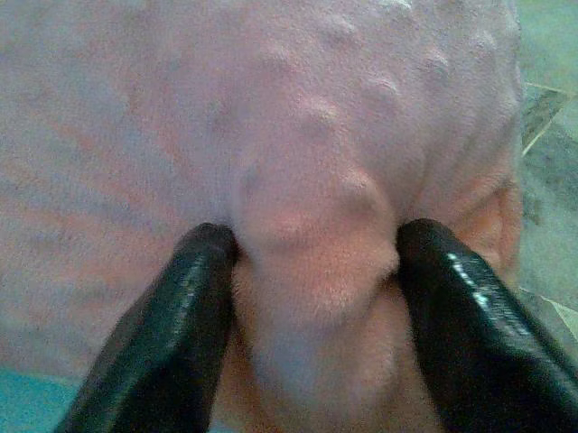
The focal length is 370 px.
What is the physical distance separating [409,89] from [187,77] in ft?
0.179

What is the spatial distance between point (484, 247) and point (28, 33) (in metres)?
0.148

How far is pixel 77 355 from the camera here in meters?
0.093

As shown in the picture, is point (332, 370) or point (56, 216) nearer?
point (332, 370)

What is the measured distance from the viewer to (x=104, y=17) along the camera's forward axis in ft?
0.318

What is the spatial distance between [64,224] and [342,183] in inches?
2.99

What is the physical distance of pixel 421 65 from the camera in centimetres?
9.0

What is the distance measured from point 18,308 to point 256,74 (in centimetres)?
8.4

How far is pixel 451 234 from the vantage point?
83 mm

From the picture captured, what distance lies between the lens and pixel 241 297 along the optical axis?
3.23 inches

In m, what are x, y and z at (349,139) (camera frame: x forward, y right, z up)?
(0.079, 0.013, 0.016)

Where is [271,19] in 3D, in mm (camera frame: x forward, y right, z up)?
(84, -4, 45)

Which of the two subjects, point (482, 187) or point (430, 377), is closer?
point (430, 377)

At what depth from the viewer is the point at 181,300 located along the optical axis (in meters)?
0.064

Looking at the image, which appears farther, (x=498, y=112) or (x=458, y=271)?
(x=498, y=112)

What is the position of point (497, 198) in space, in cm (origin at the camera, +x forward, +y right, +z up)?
(11.6, 6.6, 0.5)

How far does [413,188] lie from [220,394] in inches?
2.62

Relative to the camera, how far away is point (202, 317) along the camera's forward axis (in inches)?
2.59

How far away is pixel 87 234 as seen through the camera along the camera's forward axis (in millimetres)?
98

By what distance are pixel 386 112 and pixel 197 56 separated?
0.157 ft

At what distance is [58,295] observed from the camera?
9.3 centimetres
